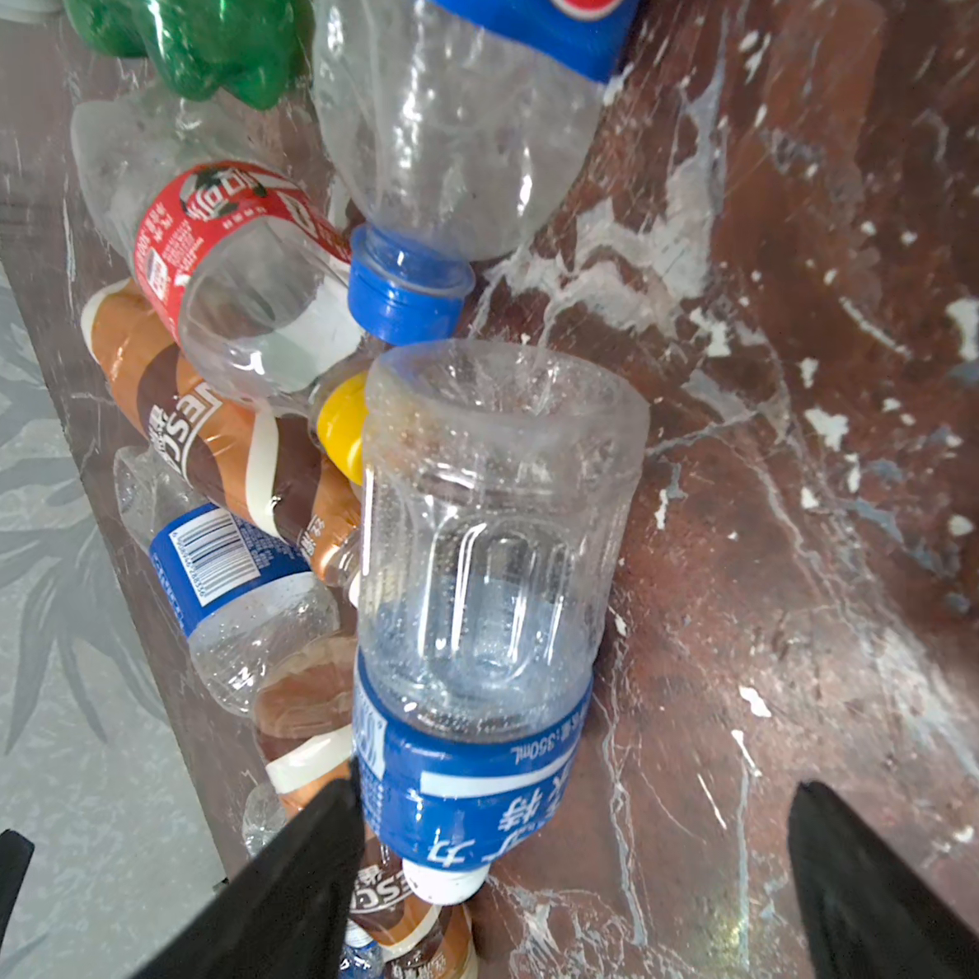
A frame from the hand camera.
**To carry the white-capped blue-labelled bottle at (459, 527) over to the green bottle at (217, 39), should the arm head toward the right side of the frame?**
no

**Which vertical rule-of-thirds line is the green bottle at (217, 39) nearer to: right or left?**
left

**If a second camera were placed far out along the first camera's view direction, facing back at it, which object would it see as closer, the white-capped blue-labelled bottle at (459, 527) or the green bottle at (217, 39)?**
the green bottle

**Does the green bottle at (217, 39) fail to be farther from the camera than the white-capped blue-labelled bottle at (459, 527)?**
no

